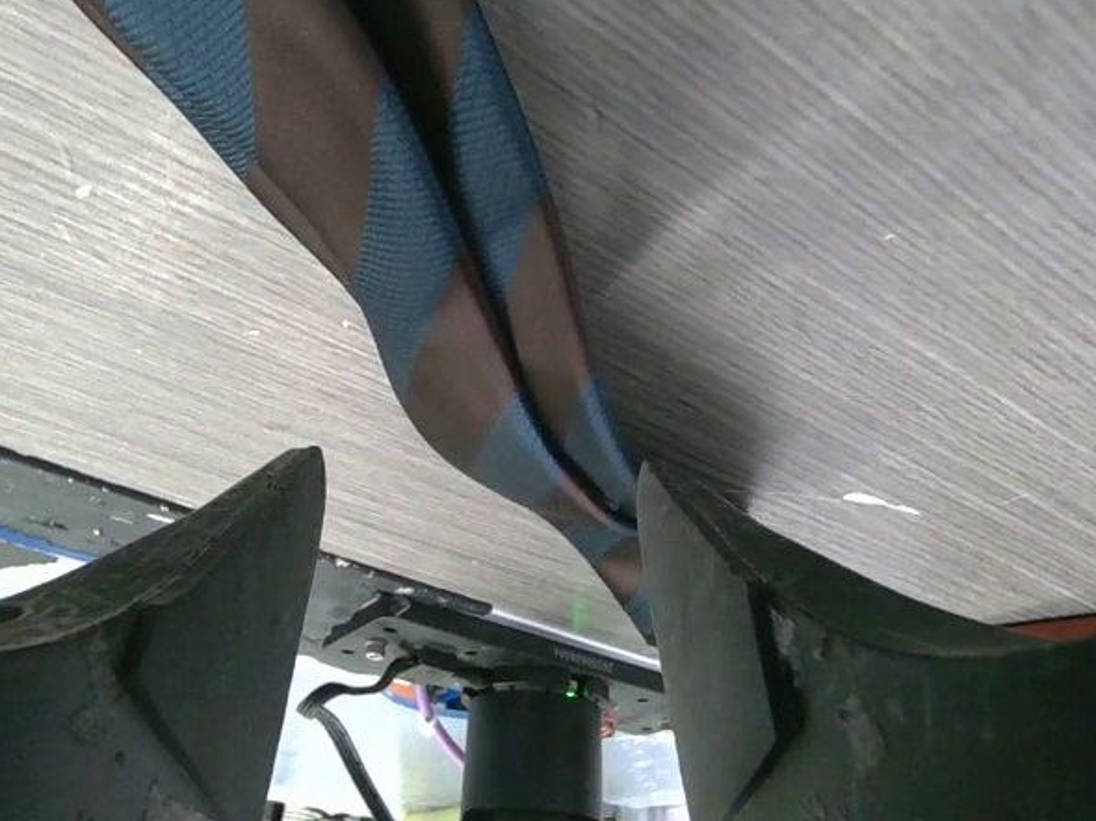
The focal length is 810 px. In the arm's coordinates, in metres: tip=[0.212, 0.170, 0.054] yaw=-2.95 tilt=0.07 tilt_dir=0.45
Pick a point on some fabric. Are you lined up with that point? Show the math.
Fabric: pixel (309, 36)
Where the gripper would land: (485, 352)
Gap right in the image ≈ -0.026 m
Gap up in the image ≈ 0.067 m
Image right, in the arm's axes = (cos(yaw), sin(yaw)) = (cos(-2.95), sin(-2.95)) = (-0.982, -0.190)
Image up, in the arm's axes = (-sin(yaw), cos(yaw)) = (0.190, -0.982)
Move = gap right × image right + gap up × image up = -0.026 × (-0.982, -0.190) + 0.067 × (0.190, -0.982) = (0.038, -0.061) m
New position = tip + move = (0.212, 0.170) + (0.038, -0.061) = (0.250, 0.109) m
Distance to move = √(0.038² + (-0.061)²) = 0.072 m
Lined up (within 0.02 m)? 0.072 ≥ 0.02, so no
